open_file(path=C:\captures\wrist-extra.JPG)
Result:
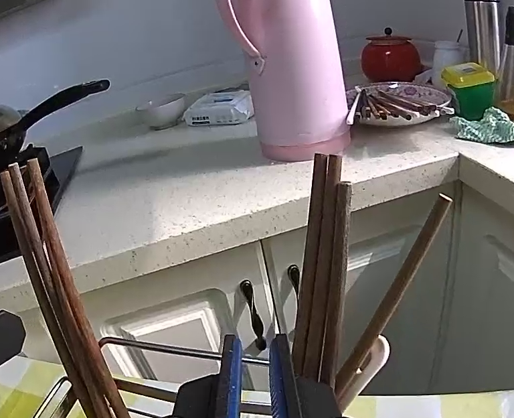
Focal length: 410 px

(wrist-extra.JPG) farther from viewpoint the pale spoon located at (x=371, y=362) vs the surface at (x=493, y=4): the surface at (x=493, y=4)
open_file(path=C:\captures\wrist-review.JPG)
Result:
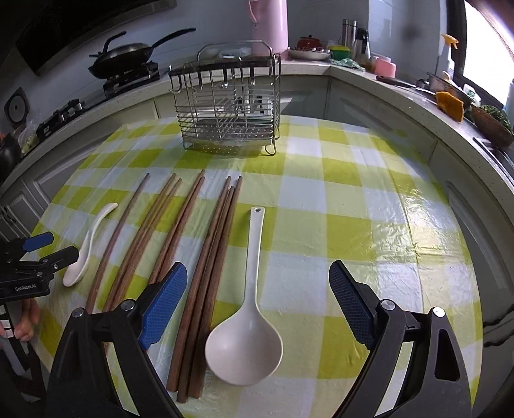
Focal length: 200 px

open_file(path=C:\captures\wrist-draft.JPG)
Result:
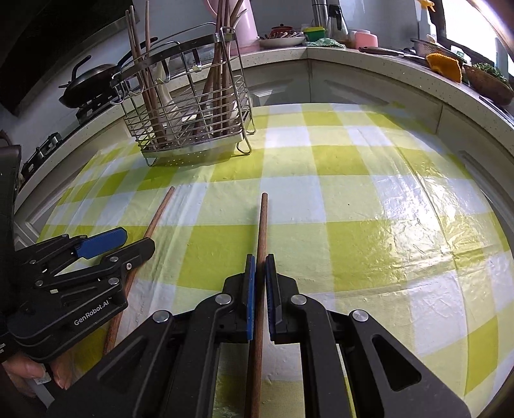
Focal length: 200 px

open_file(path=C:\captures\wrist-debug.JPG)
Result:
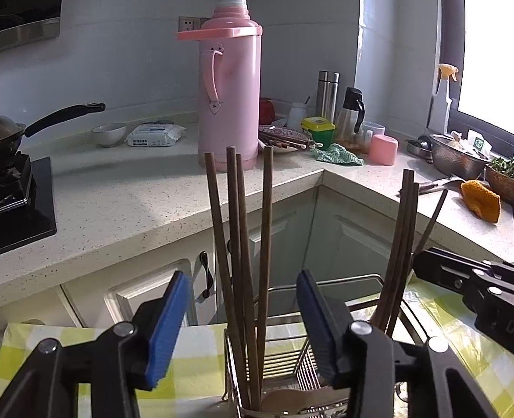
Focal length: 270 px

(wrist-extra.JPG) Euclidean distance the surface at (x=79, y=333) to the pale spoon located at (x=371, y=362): 14.7 cm
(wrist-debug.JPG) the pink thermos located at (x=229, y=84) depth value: 47.5 cm
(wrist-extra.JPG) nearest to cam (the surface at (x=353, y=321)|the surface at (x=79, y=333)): the surface at (x=79, y=333)
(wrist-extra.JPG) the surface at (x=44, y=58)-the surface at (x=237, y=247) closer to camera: the surface at (x=237, y=247)
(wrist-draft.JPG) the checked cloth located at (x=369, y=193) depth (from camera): 16.4 cm
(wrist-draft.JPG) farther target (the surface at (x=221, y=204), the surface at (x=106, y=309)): the surface at (x=221, y=204)
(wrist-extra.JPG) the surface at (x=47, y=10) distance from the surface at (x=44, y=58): 11.7 cm
